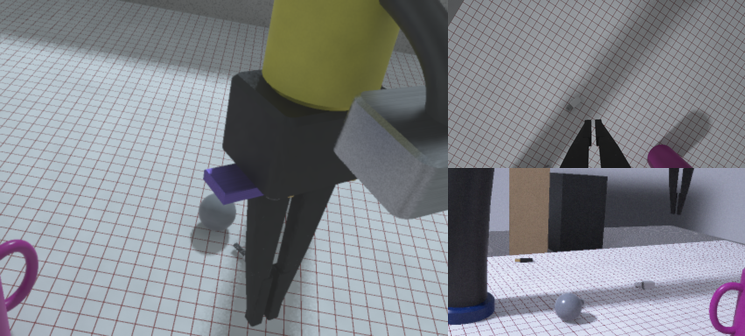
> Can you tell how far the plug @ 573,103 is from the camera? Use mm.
280mm
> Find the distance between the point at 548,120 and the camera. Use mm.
294mm
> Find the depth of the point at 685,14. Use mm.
294mm
